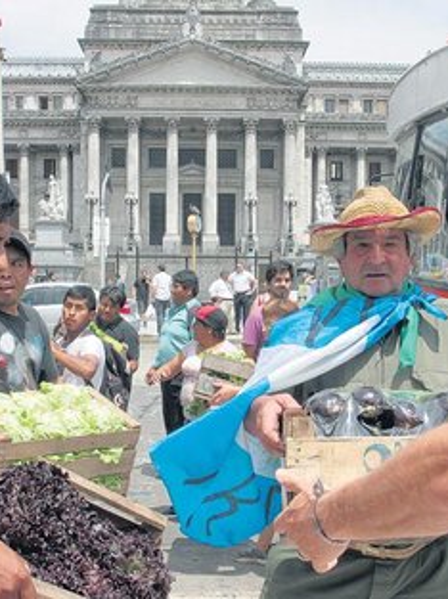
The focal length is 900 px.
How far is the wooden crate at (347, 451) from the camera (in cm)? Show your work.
Endpoints: (283, 415), (407, 442)
Actual span ≈ 37.5 cm
Apparent span = √((407 − 283)² + (442 − 415)²) = 127 px
Depth = focal length × actual span ÷ apparent span = 900 × 37.5 ÷ 127 = 265.7 cm
